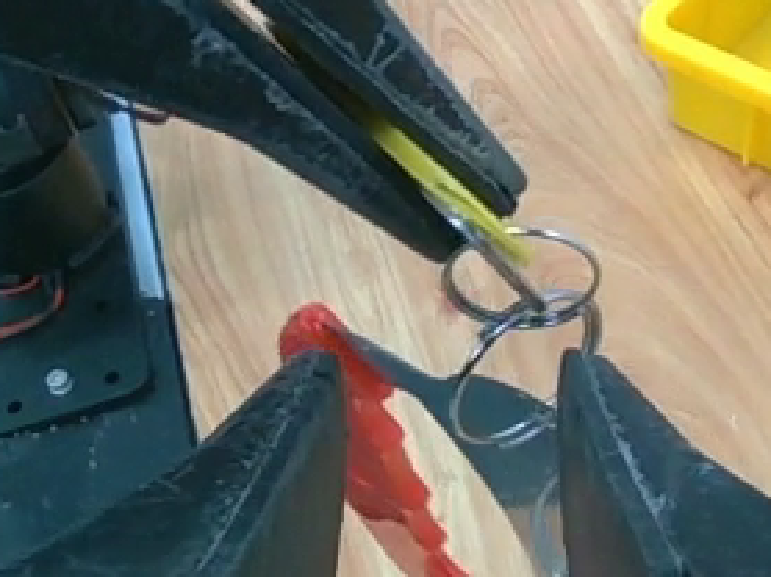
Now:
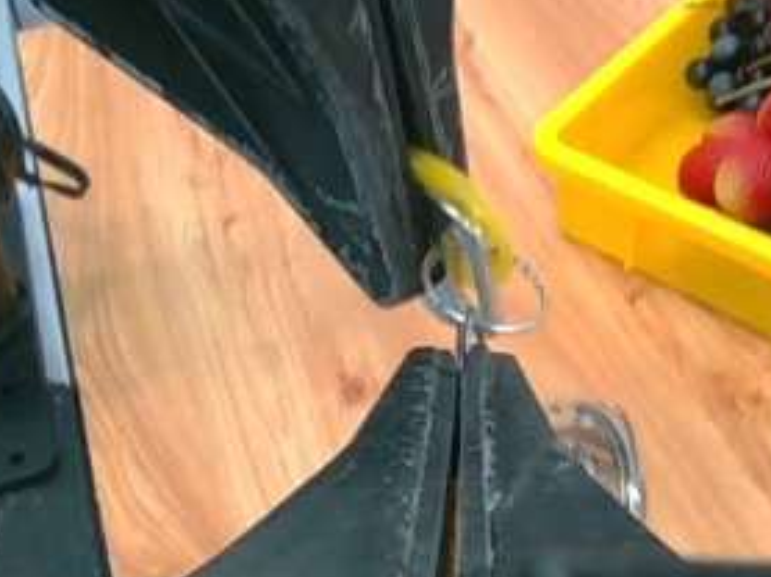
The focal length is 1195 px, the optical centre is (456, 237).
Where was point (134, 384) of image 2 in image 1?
[228, 296]
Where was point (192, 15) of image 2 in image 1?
moved
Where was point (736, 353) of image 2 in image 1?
out of view
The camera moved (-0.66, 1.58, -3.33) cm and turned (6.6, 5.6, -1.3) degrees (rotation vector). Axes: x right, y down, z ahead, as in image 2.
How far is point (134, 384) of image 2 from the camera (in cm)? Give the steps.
Match in image 1: (228, 296)
Lens distortion: small
Corrected for the turn = (228, 296) rotated by (-6.6, -5.6, 1.3) degrees = (98, 432)
Shift in y = 432 - 384 = 48 px
Pixels from centre = 432 - 237 = 195 px
Depth = (focal length × move down - pixels from centre × move ahead) / shift = (1195 × 1.58 - 195 × (-3.33)) / 48 = (1888.1 - (-649.35)) / 48 = 2537.45 / 48 = 52.9 cm
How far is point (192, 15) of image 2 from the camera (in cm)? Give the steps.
Match in image 1: it moved, so can't triangulate
Depth ≈ 16.4 cm
